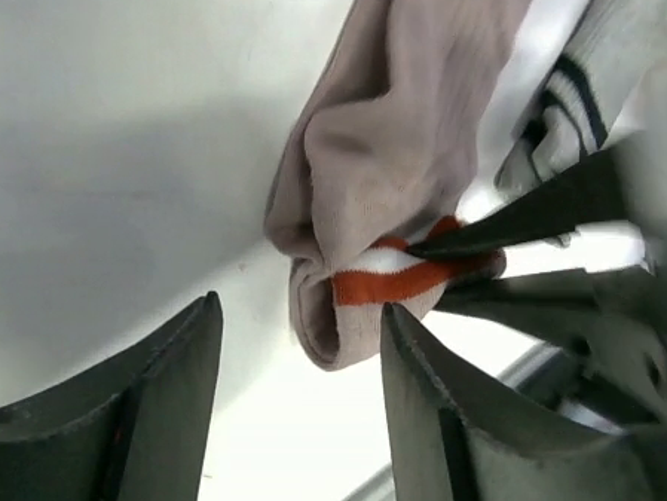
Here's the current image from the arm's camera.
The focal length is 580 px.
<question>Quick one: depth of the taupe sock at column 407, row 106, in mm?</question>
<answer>~180 mm</answer>
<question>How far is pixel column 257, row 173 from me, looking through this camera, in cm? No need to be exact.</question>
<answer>~16 cm</answer>
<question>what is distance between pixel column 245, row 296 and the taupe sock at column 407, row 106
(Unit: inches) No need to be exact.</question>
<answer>~3 in</answer>
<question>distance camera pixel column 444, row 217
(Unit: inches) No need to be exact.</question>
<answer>~9 in</answer>
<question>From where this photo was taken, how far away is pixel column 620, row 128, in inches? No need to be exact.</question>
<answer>~14 in</answer>
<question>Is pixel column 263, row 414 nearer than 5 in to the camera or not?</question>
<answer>no</answer>
